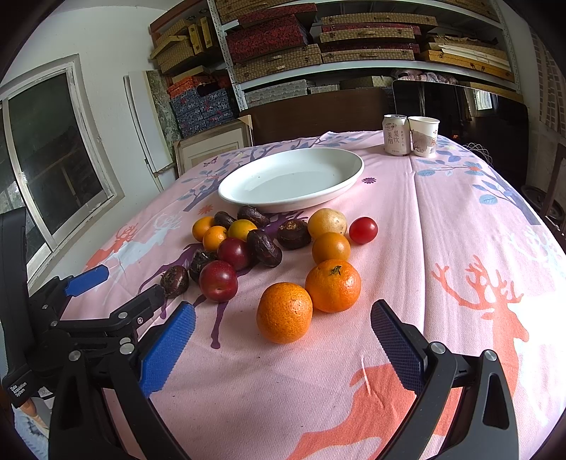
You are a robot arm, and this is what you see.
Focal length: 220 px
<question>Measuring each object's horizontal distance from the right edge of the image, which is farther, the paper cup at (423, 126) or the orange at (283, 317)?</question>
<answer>the orange</answer>
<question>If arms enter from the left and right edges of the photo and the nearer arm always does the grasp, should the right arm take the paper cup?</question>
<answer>yes</answer>
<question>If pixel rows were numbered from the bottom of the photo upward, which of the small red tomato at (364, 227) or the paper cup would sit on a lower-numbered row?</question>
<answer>the small red tomato</answer>
